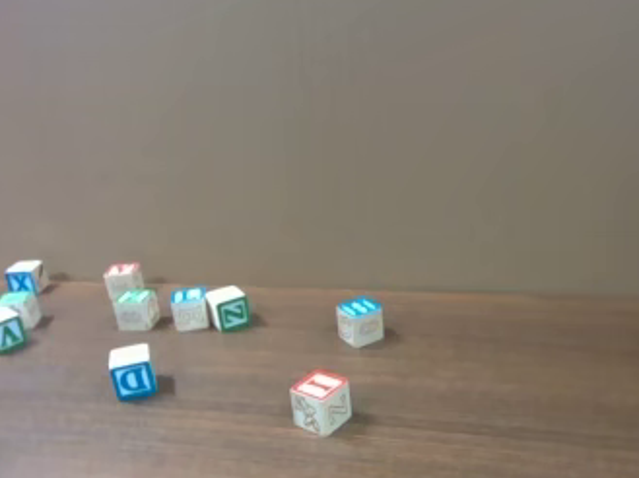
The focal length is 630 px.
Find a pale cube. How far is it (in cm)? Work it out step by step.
Location: (321, 391)
Edges: (317, 371), (325, 433)
Apparent size = sqrt((325 - 317)**2 + (433 - 371)**2) = 63 px
Physical size ~ 4.2 cm
Distance = focal length * physical size / apparent size = 630 * 4.2 / 63 = 42.0 cm
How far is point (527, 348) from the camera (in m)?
0.52
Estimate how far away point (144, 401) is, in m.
0.48
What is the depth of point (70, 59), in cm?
60.6
